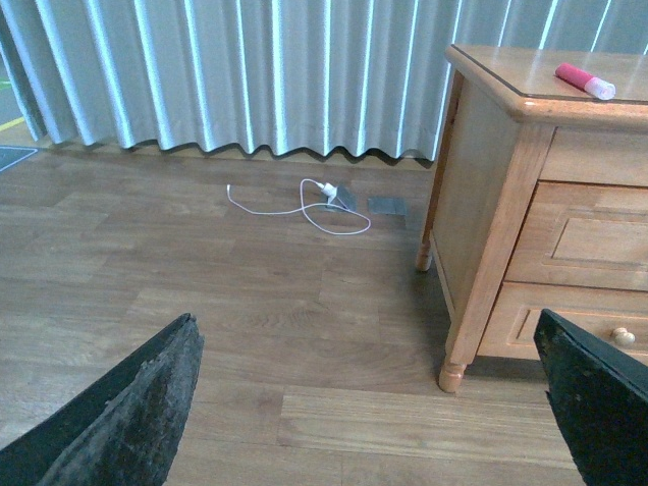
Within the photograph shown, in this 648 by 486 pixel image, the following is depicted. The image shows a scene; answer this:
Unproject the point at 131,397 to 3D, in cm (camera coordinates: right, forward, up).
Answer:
(-3.3, 6.9, -2.7)

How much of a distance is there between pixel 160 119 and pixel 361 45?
30.18 inches

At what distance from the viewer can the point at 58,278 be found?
0.95m

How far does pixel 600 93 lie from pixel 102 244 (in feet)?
3.63

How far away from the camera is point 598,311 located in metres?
0.57

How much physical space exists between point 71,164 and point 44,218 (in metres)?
0.39

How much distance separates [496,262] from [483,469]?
32.3 cm

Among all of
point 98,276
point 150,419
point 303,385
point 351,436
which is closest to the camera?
point 150,419

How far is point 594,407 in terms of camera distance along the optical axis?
0.259 feet

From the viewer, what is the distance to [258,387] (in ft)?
2.36

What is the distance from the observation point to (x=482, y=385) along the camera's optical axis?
0.73 m

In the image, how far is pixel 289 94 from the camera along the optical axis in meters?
1.47

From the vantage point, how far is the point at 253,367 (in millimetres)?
756

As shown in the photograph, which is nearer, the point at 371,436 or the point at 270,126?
the point at 371,436

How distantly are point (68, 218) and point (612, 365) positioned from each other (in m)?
1.35

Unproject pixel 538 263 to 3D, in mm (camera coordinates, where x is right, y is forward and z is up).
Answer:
(285, 535, -27)

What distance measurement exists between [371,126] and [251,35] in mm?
527

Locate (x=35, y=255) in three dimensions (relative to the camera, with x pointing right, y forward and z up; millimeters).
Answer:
(-736, 1024, -31)

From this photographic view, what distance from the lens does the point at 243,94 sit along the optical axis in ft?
4.75

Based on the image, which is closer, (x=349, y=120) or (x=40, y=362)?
(x=40, y=362)

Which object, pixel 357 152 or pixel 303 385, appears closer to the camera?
pixel 303 385

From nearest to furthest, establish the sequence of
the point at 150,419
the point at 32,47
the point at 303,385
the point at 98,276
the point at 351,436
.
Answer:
the point at 150,419 < the point at 351,436 < the point at 303,385 < the point at 98,276 < the point at 32,47

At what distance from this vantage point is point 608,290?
0.55 m
